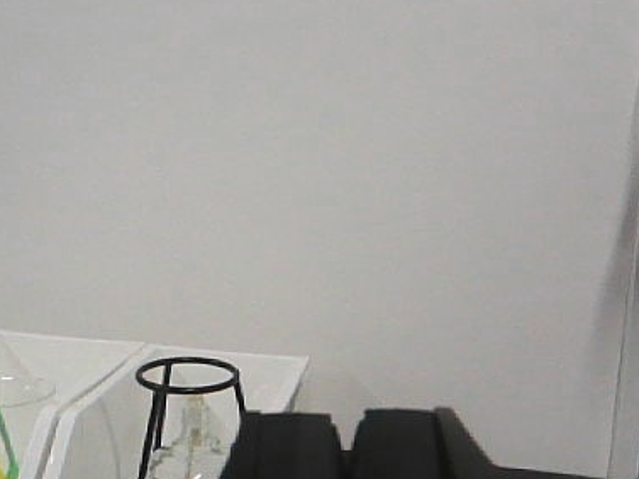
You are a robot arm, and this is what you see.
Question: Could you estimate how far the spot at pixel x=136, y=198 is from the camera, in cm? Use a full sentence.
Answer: The spot at pixel x=136, y=198 has a depth from the camera of 83.2 cm.

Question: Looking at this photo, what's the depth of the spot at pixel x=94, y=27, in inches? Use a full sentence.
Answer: From the lens, the spot at pixel x=94, y=27 is about 32.1 in away.

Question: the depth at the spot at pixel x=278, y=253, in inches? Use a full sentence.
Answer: The range from the camera to the spot at pixel x=278, y=253 is 32.1 in.

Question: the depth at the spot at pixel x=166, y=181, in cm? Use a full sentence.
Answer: From the viewpoint of this photo, the spot at pixel x=166, y=181 is 82.5 cm away.

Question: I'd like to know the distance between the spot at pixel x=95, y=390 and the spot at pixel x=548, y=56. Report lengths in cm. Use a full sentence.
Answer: Going straight from the spot at pixel x=95, y=390 to the spot at pixel x=548, y=56 covers 48.1 cm.

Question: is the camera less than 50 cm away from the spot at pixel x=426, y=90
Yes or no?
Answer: no

